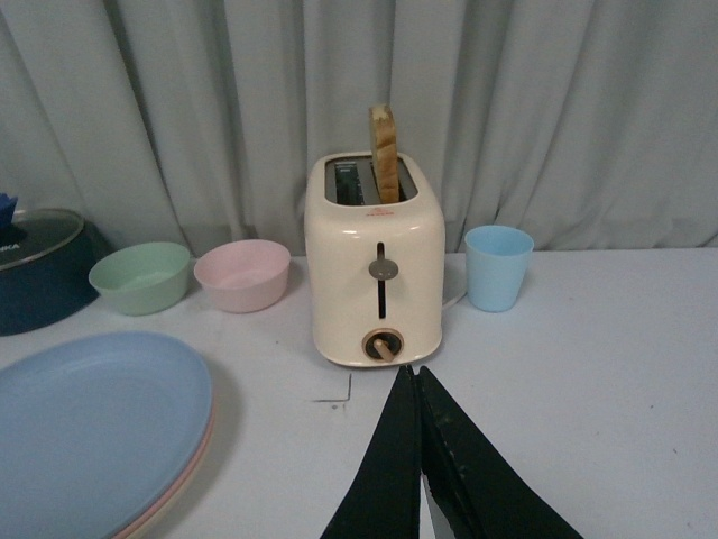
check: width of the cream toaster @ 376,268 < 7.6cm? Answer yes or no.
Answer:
no
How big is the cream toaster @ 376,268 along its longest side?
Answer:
about 19.4cm
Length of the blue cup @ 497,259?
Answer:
about 10.3cm
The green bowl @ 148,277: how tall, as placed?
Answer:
about 4.4cm
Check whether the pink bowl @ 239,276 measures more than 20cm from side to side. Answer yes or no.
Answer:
no
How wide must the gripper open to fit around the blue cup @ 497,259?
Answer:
about 6.7cm
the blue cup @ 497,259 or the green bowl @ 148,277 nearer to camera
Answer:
the blue cup
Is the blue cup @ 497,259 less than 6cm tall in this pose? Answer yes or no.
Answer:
no
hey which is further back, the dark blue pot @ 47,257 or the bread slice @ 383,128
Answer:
the dark blue pot
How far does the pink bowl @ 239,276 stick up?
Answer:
about 4.6cm
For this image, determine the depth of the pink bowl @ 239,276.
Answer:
about 61.1cm
